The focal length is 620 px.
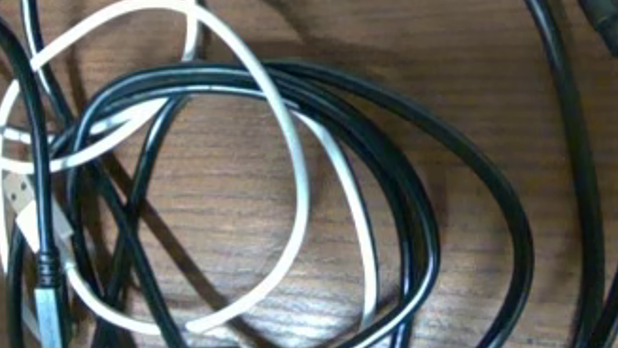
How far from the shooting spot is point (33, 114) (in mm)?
165

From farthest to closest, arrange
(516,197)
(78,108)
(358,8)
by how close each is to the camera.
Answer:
(78,108)
(358,8)
(516,197)

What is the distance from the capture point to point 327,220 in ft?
0.553

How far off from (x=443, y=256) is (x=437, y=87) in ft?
0.145

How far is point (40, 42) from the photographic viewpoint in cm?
18.0

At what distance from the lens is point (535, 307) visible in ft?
0.506

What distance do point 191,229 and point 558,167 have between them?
0.101m

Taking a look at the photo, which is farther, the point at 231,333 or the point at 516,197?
the point at 231,333

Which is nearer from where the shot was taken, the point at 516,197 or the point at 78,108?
the point at 516,197

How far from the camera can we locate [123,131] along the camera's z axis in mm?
178

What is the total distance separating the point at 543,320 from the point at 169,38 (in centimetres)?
13.0

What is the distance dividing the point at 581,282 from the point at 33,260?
15.9 centimetres

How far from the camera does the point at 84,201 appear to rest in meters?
0.186

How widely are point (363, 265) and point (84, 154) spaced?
0.285 ft

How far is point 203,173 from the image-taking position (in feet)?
0.586

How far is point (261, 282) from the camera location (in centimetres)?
17.2

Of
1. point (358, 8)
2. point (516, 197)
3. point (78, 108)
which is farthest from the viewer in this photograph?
point (78, 108)

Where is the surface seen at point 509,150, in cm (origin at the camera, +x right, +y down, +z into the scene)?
(5.1, -0.6, 15.8)

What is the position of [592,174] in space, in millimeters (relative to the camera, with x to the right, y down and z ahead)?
(68, 0, 150)

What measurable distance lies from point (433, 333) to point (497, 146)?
0.168ft

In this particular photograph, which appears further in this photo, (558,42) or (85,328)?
(85,328)

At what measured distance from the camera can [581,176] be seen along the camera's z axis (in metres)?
0.150

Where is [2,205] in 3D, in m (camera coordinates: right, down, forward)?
(-0.097, 0.010, 0.189)
